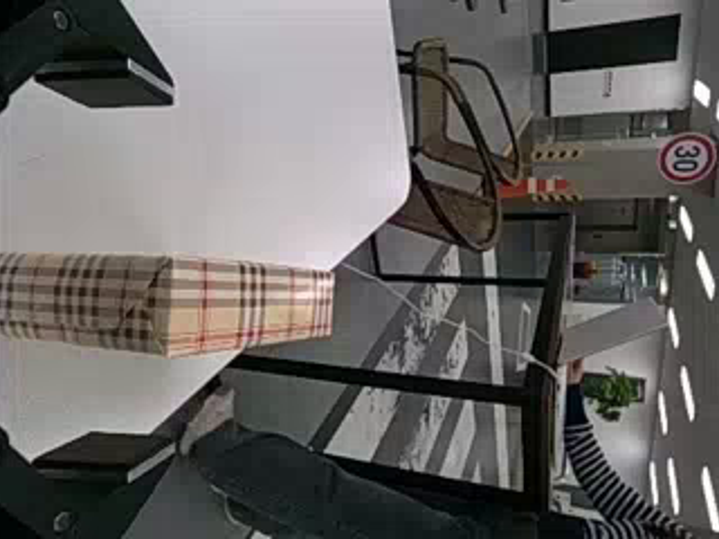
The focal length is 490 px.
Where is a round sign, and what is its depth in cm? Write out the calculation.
Pixel: (688, 160)
Edge pixels: (688, 133), (688, 183)
Size in pixels = 183 − 133 = 50 px
Physical size ≈ 42.8 cm
Depth = focal length × physical size / size in pixels = 490 × 42.8 / 50 = 419.4 cm
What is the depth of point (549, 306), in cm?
131.7
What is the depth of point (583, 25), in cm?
799.6
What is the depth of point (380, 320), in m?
2.523
